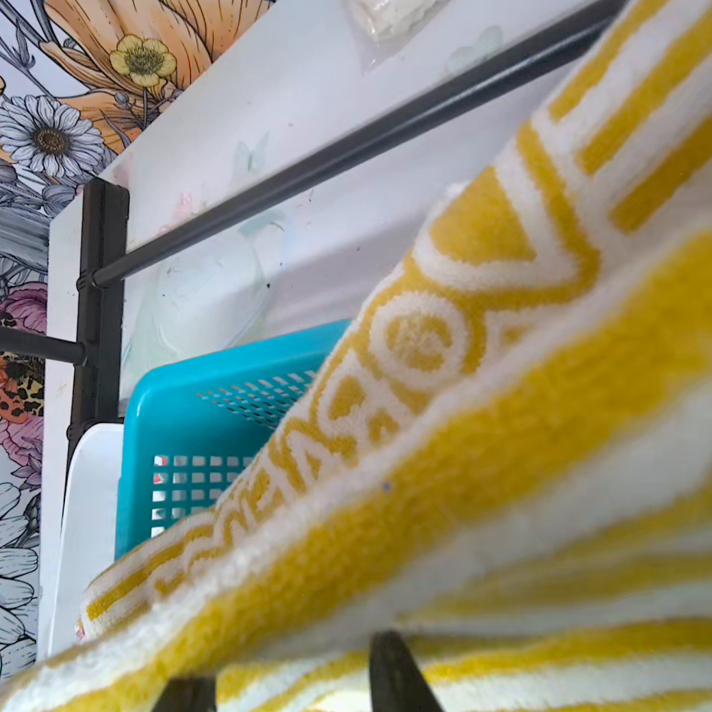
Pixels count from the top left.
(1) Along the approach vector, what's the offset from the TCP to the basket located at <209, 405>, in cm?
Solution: 19.6 centimeters.
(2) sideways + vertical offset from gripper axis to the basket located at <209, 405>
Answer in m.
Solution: Move 0.055 meters to the left and 0.055 meters down.
